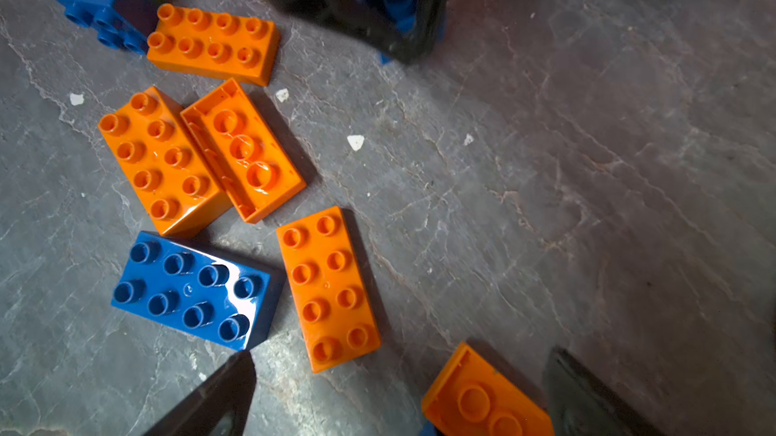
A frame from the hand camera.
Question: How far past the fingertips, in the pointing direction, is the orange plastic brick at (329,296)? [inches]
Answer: approx. 1.6 in

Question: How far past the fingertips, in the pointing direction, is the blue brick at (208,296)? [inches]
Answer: approx. 1.4 in

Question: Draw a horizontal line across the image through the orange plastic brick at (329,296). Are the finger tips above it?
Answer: no

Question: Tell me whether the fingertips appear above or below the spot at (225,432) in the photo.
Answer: above

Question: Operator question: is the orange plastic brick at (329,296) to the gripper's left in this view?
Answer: yes

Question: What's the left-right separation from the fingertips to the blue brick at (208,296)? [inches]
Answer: left: 3.1 in

